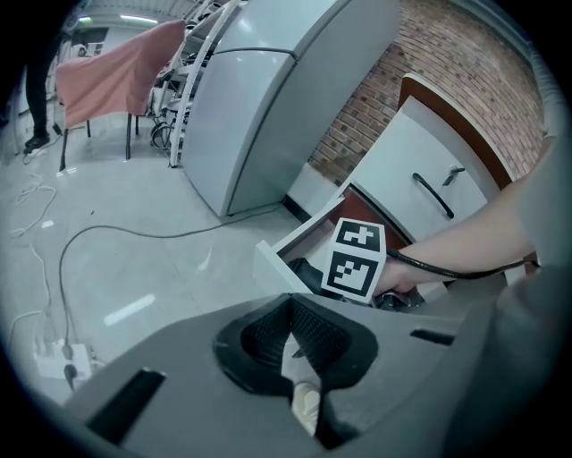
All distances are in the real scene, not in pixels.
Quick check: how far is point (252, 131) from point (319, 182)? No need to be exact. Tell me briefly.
About 59 centimetres.

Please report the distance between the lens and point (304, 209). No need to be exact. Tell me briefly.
The depth is 94 centimetres.

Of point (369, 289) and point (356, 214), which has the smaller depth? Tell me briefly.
Point (369, 289) is closer.

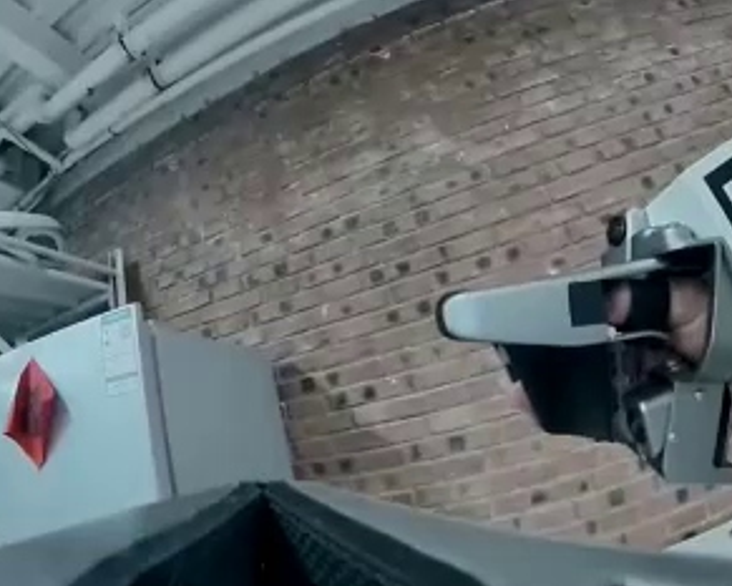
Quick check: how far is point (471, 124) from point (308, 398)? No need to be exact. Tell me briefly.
About 93 centimetres.

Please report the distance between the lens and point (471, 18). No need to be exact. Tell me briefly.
The depth is 119 centimetres.

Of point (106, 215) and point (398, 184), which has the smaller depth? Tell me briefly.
Point (398, 184) is closer.

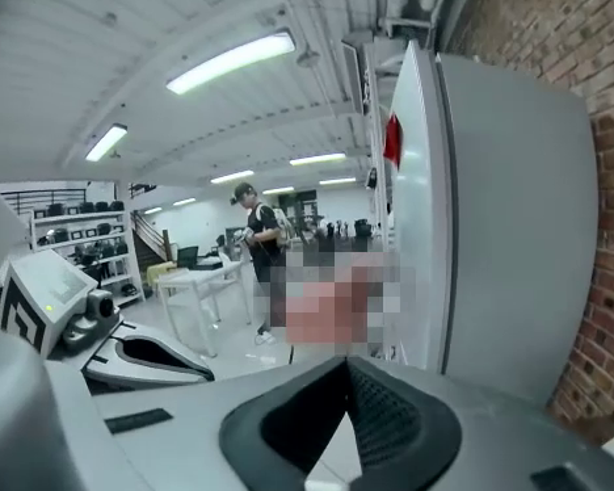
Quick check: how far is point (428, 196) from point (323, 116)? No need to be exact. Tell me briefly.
About 300 centimetres.

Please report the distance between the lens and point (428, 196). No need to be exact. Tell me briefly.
The depth is 33 centimetres.

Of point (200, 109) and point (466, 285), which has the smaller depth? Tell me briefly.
Point (466, 285) is closer.

